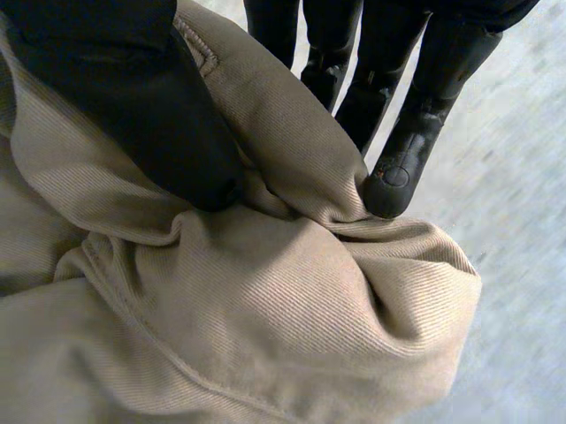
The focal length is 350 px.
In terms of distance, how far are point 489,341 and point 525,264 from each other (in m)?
0.108

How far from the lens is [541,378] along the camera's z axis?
0.428 m

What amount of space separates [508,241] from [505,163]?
0.331 feet

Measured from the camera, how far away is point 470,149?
0.451m

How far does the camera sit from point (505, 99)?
0.456m

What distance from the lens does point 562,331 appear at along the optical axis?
43.2 centimetres

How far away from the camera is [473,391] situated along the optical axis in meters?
0.428

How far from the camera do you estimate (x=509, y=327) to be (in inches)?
17.07

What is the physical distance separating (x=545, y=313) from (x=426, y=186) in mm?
216

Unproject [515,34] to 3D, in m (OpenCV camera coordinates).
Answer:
(0.315, -0.235, 0.463)

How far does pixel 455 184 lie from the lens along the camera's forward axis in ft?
1.471

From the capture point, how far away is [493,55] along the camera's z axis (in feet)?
1.511

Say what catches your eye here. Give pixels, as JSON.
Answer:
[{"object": "tan cloth", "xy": [266, 309]}]

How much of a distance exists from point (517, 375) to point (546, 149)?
0.955 feet

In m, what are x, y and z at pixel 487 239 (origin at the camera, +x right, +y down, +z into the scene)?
(0.266, 0.039, 0.442)
